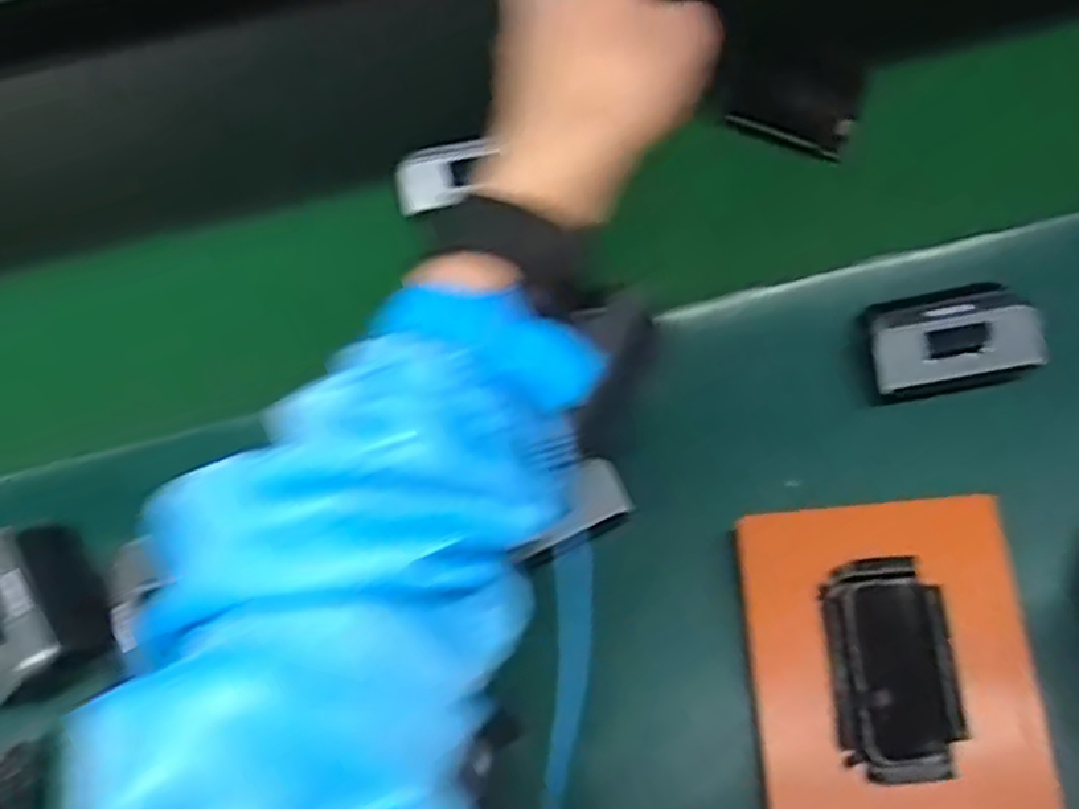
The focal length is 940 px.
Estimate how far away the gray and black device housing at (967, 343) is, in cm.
44.1
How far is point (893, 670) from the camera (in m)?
0.382
